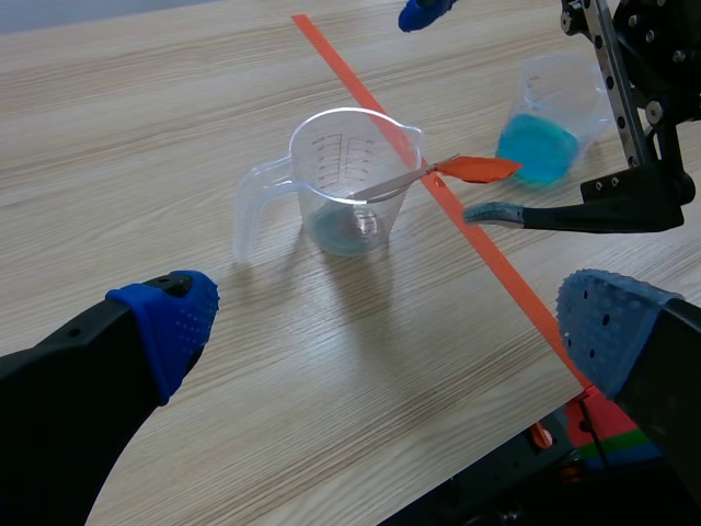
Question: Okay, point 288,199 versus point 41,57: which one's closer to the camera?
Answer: point 288,199

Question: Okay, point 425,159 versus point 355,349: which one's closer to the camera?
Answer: point 355,349

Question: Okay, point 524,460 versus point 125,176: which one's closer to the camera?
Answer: point 524,460

